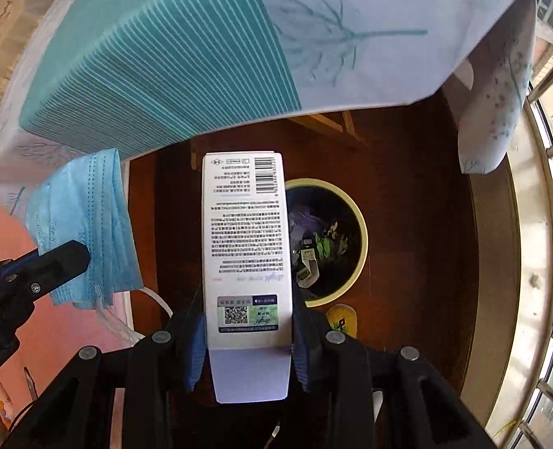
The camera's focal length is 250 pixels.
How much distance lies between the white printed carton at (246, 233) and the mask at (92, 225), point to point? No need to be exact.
About 0.09 m.
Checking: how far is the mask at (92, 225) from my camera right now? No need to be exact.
That's 0.11 m.
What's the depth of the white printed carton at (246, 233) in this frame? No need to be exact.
Its depth is about 0.11 m.
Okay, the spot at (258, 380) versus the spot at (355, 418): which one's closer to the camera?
Pretty sure it's the spot at (355, 418).
